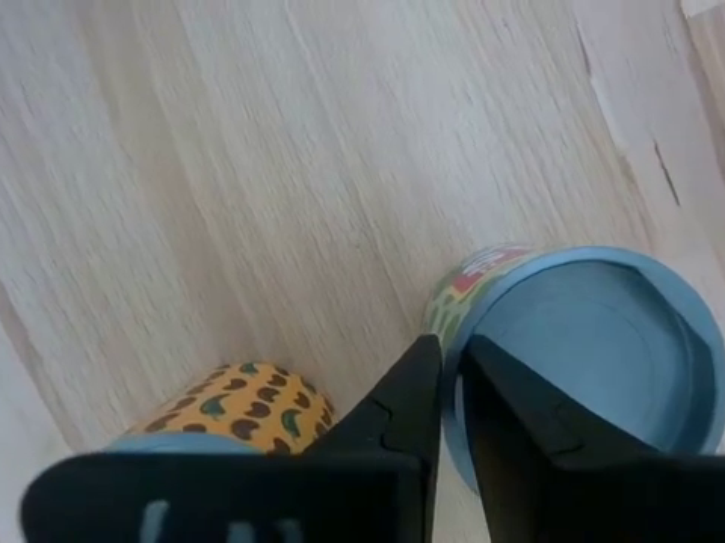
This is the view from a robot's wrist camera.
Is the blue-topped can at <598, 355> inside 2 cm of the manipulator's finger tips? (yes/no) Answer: No
